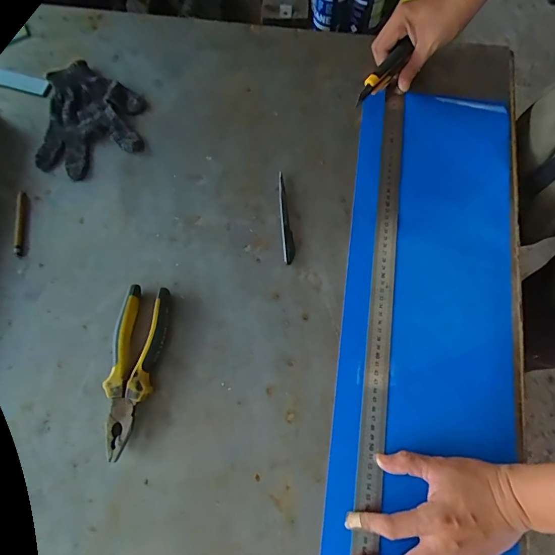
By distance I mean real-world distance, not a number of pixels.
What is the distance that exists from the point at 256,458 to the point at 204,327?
0.160 meters

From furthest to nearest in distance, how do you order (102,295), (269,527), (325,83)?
(325,83) > (102,295) > (269,527)

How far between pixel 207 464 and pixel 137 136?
0.435 m

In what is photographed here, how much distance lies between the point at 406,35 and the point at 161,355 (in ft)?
1.726

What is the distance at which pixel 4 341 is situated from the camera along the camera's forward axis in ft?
1.491

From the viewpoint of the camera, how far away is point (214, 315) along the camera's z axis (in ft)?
1.513

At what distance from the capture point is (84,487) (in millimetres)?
412

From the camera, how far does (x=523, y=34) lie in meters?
1.537

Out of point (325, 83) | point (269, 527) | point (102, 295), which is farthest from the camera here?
point (325, 83)

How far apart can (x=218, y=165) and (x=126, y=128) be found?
0.473 ft

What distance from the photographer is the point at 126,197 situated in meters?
0.514

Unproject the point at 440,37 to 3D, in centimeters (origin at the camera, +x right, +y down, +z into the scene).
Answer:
(21.6, -31.8, 49.7)

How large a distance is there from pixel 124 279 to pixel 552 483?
0.491m

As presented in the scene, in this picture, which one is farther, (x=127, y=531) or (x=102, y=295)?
(x=102, y=295)

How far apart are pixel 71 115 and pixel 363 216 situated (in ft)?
1.424

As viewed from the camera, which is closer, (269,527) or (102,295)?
(269,527)

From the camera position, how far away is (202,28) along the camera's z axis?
0.573 m

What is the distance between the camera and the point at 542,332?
0.598 meters

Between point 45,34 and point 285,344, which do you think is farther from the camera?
point 45,34

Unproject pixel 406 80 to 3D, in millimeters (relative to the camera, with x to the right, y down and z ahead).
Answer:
(186, -285, 542)

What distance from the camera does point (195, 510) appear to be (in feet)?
1.320

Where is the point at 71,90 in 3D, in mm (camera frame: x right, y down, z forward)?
(-299, -273, 546)

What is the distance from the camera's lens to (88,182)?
1.690 ft
